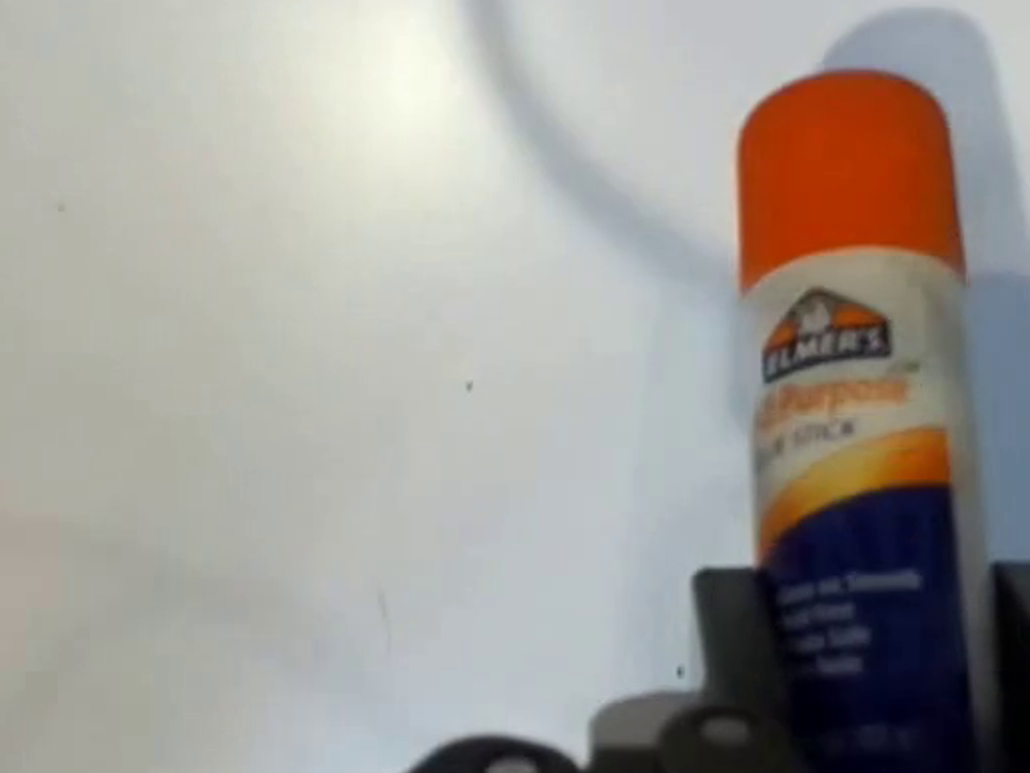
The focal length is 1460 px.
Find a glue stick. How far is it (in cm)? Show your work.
Location: (845, 162)
Opposite edges: (758, 534), (977, 514)
Size in pixels = sqrt((977 - 758)^2 + (534 - 514)^2) = 220 px
True size ≈ 2.5 cm
Distance = focal length * true size / size in pixels = 1460 * 2.5 / 220 = 16.6 cm
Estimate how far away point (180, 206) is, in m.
0.249
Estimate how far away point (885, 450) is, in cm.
16.4
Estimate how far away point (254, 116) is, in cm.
24.3
